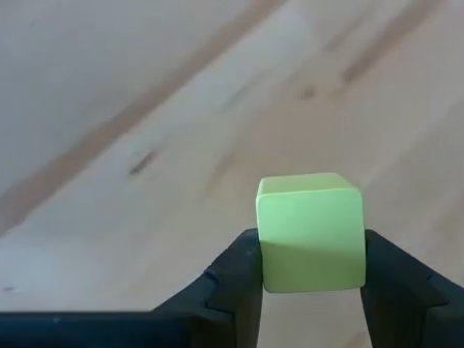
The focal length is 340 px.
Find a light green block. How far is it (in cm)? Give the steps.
Location: (311, 226)
Endpoints: (259, 236), (363, 229)
Apparent size = √((363 - 259)² + (236 - 229)²) = 104 px
Physical size ≈ 2.8 cm
Distance from the camera = focal length · physical size / apparent size = 340 · 2.8 / 104 = 9.2 cm
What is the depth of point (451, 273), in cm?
19.5
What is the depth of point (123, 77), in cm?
11.6
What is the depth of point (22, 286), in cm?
11.8
